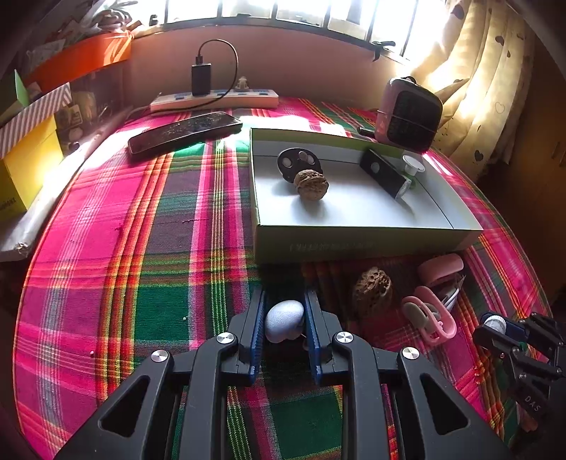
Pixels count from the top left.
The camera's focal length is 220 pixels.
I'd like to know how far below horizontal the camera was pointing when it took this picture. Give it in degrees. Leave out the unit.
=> 47
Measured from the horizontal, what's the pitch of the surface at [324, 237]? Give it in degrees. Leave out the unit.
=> 88
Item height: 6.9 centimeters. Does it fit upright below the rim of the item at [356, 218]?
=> Nope
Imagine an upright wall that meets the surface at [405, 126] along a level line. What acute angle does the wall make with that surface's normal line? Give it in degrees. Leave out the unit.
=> 86
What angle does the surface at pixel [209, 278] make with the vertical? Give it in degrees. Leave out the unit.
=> 90
